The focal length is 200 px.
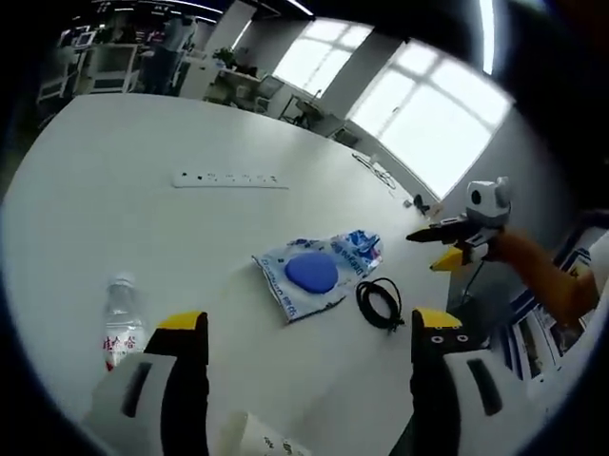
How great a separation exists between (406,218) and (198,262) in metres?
1.038

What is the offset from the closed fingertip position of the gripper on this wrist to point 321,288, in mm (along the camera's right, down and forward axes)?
(20, 49, 183)

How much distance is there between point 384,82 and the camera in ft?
7.075

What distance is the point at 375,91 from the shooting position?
228.6 centimetres

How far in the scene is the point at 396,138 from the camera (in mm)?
2237

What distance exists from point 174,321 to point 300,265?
24.8 centimetres

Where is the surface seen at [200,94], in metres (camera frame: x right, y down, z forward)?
(-1.597, -1.915, 2.122)

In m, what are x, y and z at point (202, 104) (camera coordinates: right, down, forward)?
(-0.444, -0.499, 0.626)

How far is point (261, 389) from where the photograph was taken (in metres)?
0.161

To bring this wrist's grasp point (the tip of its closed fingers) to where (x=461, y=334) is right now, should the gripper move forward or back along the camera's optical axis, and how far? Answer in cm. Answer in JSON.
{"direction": "back", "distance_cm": 5.5}

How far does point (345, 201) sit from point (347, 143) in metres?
2.138

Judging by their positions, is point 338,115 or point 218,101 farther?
point 218,101

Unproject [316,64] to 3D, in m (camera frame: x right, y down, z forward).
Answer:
(0.119, -2.989, 2.803)

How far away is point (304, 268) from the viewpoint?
0.321m

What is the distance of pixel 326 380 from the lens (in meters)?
0.206

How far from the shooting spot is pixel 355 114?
2.556m

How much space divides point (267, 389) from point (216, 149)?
0.510 m

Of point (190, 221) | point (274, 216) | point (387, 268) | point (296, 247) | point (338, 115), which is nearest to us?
point (190, 221)

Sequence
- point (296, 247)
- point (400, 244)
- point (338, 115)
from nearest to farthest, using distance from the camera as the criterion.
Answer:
point (296, 247), point (400, 244), point (338, 115)

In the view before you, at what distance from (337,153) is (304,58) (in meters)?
3.401

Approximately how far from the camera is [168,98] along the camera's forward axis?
52.2 cm

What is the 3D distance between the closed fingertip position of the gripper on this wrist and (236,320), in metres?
0.138

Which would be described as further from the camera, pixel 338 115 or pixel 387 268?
pixel 338 115

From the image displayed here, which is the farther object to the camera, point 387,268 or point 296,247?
point 387,268

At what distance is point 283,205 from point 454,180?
2.284 metres

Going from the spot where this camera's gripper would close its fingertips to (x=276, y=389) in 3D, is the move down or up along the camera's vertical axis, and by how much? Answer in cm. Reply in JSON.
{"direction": "down", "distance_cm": 13.6}

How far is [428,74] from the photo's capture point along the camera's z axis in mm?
1724
